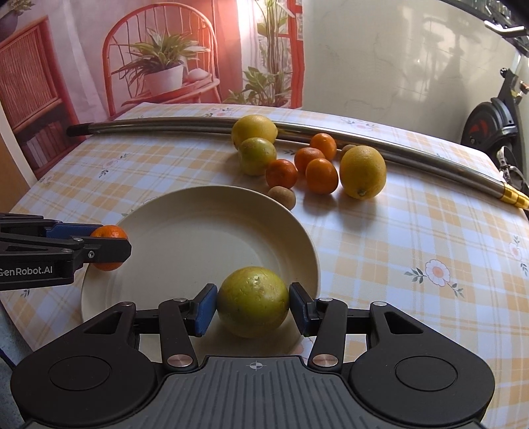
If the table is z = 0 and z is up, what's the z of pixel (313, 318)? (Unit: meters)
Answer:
0.083
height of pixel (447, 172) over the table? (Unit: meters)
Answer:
0.017
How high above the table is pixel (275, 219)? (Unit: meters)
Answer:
0.019
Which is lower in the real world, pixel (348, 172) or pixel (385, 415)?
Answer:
pixel (348, 172)
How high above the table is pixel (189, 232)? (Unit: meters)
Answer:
0.000
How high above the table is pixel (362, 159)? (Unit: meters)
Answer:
0.048
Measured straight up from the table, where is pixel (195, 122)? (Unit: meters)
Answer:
0.022
